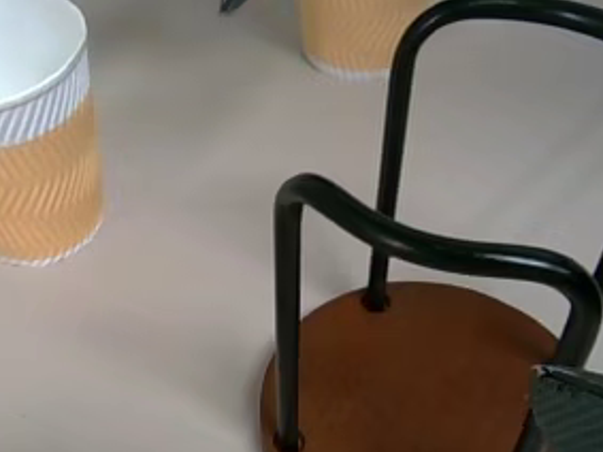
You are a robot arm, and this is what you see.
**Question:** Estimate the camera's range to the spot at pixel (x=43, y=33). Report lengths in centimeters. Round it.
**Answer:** 31

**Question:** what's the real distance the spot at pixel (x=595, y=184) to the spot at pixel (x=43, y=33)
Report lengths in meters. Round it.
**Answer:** 0.22

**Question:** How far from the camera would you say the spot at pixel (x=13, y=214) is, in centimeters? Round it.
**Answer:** 30

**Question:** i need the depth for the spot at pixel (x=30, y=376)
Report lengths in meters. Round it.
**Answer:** 0.29

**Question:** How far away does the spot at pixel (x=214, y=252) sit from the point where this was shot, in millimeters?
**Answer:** 329

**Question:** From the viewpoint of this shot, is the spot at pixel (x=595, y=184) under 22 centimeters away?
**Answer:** no

